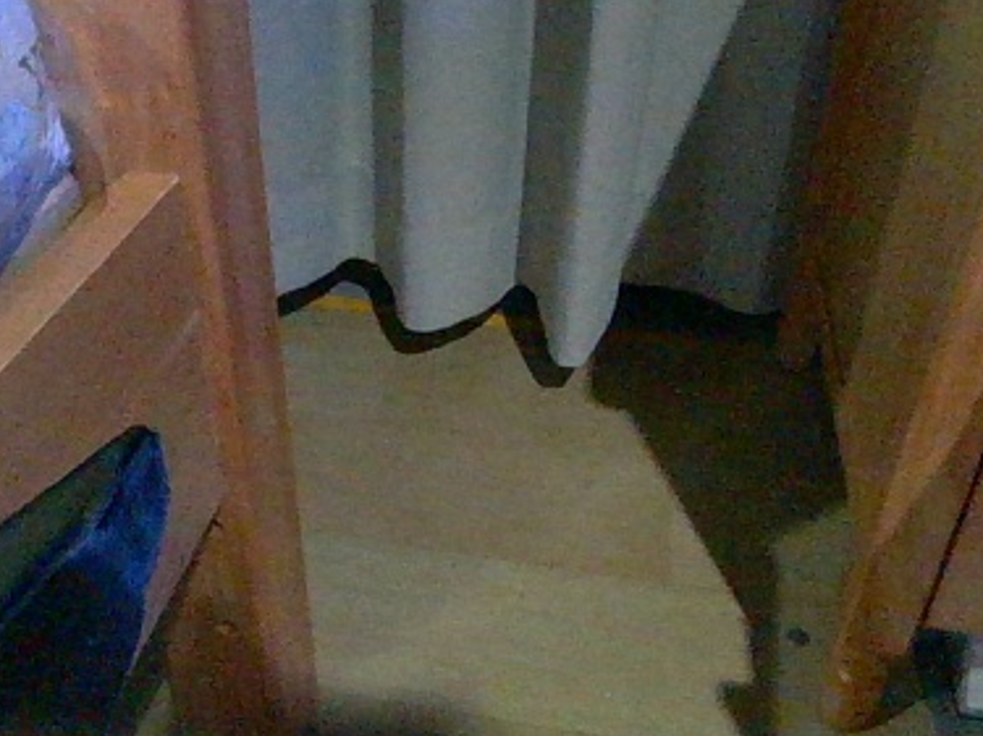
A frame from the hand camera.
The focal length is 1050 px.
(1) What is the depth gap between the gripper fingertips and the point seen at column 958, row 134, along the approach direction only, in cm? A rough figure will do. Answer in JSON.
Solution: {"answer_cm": 35}
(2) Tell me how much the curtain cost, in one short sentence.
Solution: I can't tell the curtain's price from a photo.
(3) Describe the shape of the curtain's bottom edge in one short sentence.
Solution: It is wavy, curving in and out with the folds.
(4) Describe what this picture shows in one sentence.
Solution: A pale curtain hangs just above a light wood-look floor, with wooden furniture on both sides and a dark blue item at the lower left.
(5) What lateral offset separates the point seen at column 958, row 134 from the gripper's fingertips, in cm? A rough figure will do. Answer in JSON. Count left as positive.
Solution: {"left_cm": -20}
